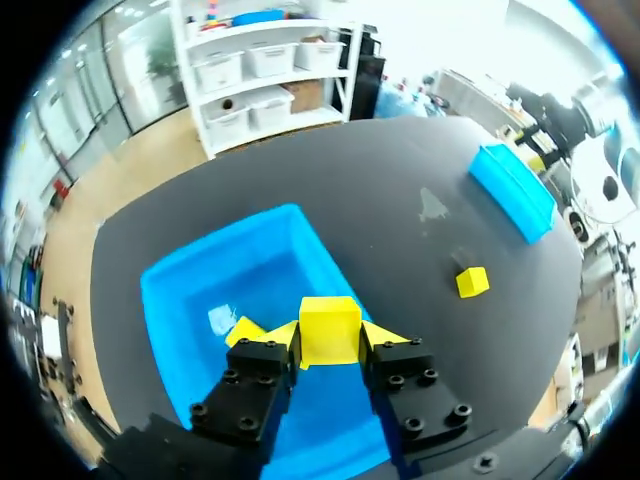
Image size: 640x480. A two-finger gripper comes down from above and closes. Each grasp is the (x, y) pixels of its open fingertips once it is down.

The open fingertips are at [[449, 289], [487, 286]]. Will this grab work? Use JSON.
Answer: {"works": true}

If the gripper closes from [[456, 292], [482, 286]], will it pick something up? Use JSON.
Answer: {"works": true}

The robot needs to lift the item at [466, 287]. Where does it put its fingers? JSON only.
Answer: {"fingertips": [[462, 268], [472, 302]]}

